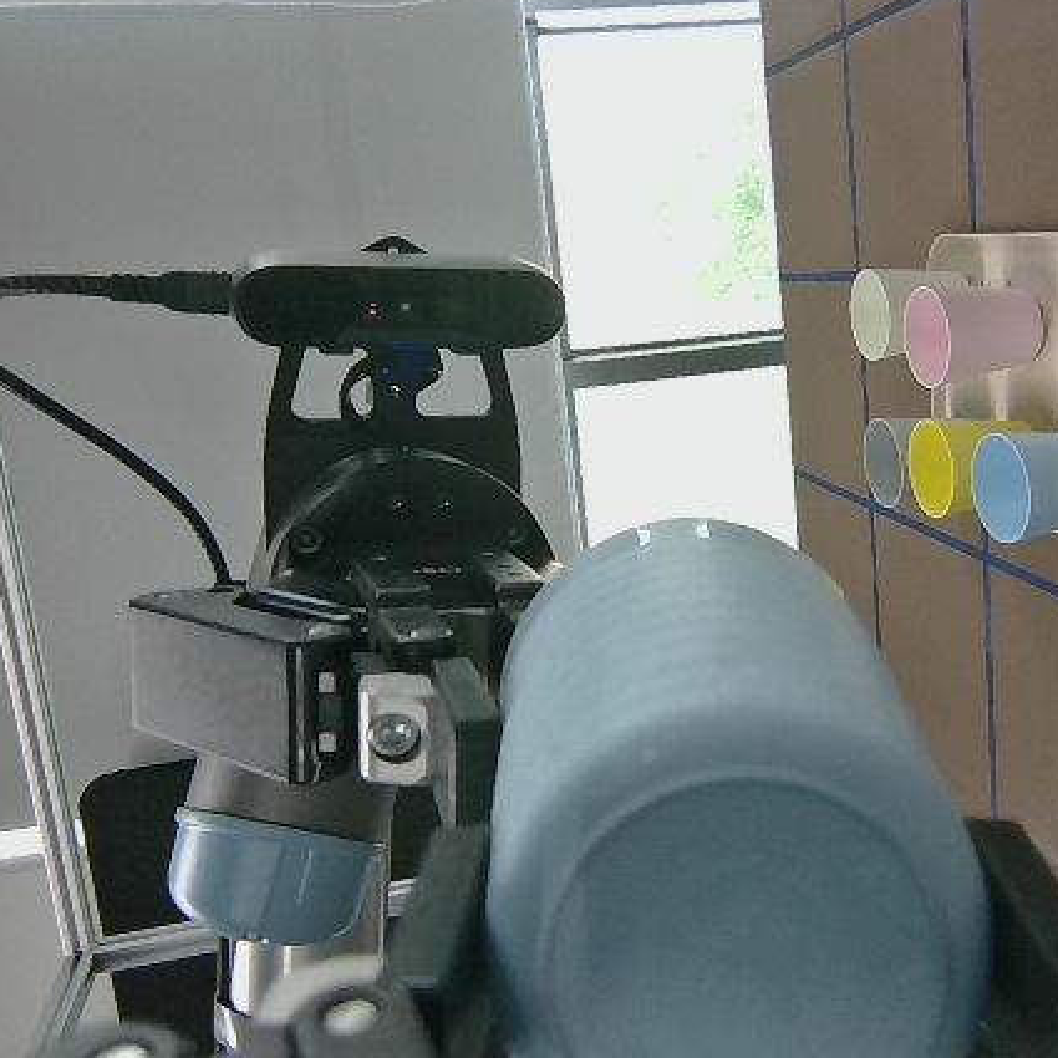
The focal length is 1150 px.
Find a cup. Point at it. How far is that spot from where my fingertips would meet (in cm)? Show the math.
Where the fingertips would meet: at (724, 886), depth: about 16.0 cm
Cup: at (1044, 484), depth: about 75.7 cm
Forward = object depth - fingertip depth = 75.7 - 16.0 = 59.7 cm
Right of the fingertips: about 25.1 cm
Down from the fingertips: about -4.0 cm
Total distance = sqrt(forward^2 + right^2 + down^2) = sqrt(59.7^2 + 25.1^2 + (-4.0)^2) = 64.9 cm
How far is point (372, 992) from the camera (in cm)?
11.1
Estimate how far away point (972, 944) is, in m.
0.125
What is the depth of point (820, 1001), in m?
0.123
